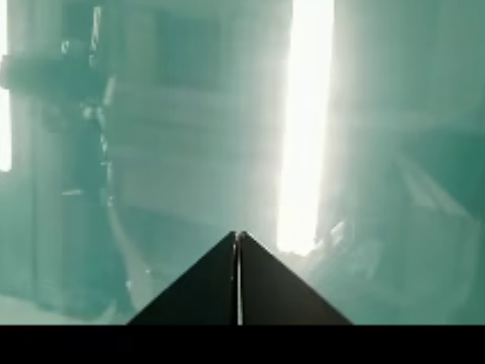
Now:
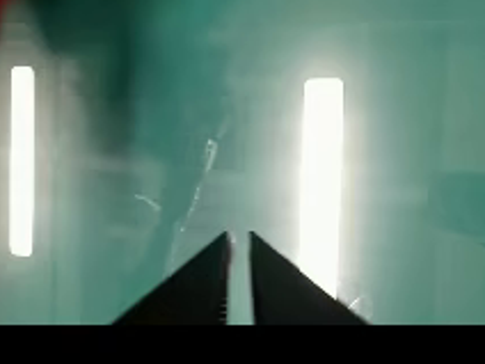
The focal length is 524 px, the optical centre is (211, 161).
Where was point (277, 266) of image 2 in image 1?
on the gripper
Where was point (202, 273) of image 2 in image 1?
on the gripper
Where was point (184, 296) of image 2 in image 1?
on the gripper
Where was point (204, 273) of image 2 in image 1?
on the gripper
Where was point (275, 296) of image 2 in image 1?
on the gripper
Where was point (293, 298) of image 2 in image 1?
on the gripper
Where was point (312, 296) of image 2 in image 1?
on the gripper
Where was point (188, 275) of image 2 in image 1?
on the gripper
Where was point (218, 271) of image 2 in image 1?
on the gripper
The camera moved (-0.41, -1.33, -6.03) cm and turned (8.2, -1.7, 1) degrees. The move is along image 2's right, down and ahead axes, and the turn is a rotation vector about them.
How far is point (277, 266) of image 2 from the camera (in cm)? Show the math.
In image 1: it moves with the camera, so can't triangulate
Estimated depth ≈ 13.7 cm
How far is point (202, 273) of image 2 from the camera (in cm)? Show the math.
In image 1: it moves with the camera, so can't triangulate
Estimated depth ≈ 13.3 cm
